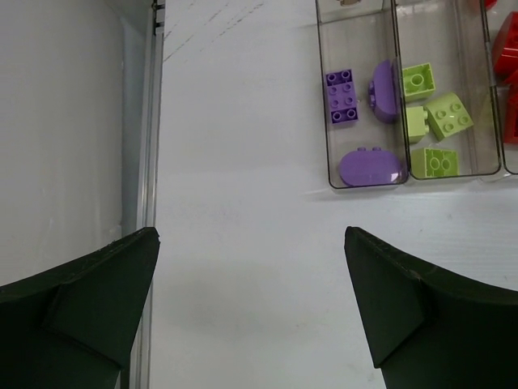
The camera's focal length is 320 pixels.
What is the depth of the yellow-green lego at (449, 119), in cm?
34.5
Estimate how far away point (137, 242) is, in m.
0.129
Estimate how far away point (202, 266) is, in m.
0.414
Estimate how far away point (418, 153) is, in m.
0.331
